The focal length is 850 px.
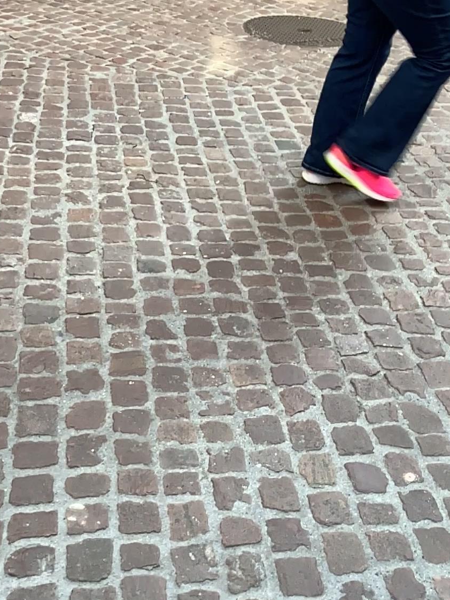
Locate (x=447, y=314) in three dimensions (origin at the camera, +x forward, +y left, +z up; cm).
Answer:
(254, -66, -5)

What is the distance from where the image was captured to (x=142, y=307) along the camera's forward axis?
2445 mm

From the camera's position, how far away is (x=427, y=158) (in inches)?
139

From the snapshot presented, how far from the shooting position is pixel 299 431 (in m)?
2.07

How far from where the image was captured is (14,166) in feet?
10.2

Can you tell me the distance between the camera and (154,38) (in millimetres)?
4663

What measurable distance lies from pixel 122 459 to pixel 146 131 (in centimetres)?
188

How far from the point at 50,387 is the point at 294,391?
0.62 meters

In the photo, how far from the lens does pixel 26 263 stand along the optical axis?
258cm

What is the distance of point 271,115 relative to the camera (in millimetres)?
3791

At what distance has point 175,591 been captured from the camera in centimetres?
166

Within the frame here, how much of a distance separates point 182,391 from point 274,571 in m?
0.59

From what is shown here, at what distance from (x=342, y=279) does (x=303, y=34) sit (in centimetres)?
271

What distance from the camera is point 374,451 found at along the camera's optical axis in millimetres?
2032

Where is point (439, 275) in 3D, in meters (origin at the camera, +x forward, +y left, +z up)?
(2.73, -0.69, 0.08)

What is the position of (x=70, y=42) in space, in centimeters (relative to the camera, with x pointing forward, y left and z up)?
(448, 79, 131)
